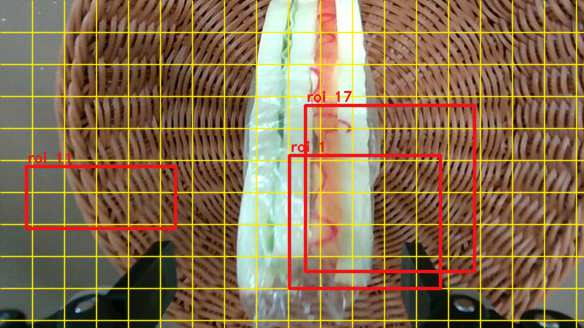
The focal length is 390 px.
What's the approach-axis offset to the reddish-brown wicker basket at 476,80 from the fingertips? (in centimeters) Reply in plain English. Only counting the approach direction, the reddish-brown wicker basket at 476,80 is forward of the fingertip plane by 7.6 centimeters.
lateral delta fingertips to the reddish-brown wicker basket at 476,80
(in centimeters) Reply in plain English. In the left-right direction, the reddish-brown wicker basket at 476,80 is displaced from the claw by 10.5 centimeters to the right.
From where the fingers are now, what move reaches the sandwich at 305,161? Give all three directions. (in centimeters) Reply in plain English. Relative to the jaws and in their own frame, the sandwich at 305,161 is 0.7 centimeters to the right, 4.1 centimeters up and 1.2 centimeters back.
